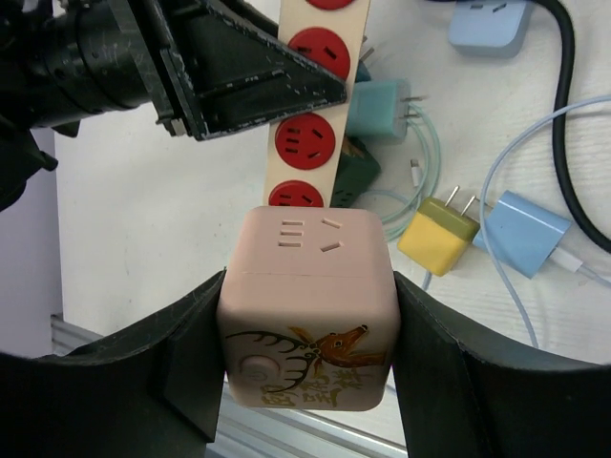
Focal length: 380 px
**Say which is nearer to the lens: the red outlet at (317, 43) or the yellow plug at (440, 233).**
red outlet

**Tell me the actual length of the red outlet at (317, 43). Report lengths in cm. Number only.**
3.1

